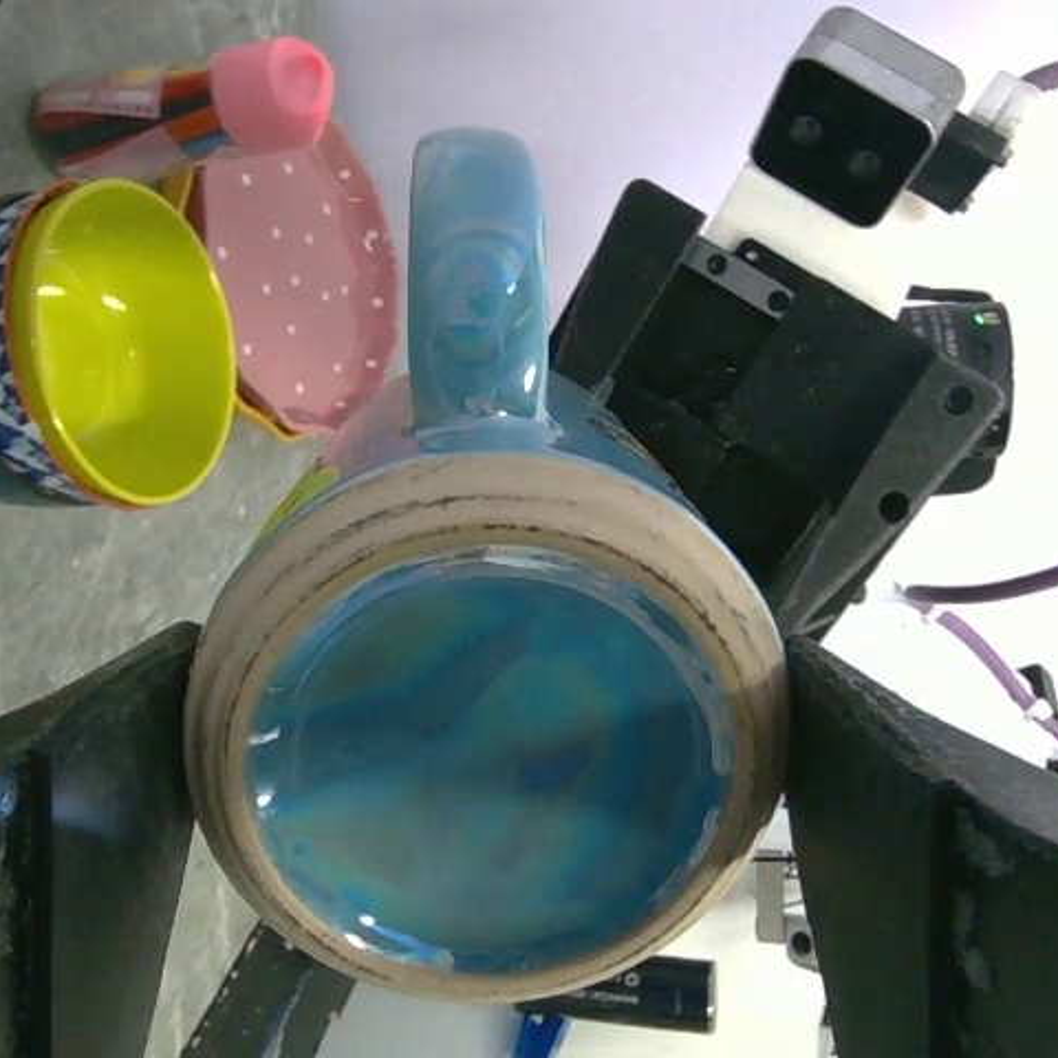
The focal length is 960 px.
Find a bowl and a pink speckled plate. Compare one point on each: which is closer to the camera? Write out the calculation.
Bowl: pixel (117, 318), depth ≈ 37.4 cm
Pink speckled plate: pixel (285, 210), depth ≈ 55.7 cm
Comparison: 37.4 < 55.7
Closer: bowl
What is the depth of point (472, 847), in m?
0.133
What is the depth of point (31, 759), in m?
0.091
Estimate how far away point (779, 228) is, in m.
0.260
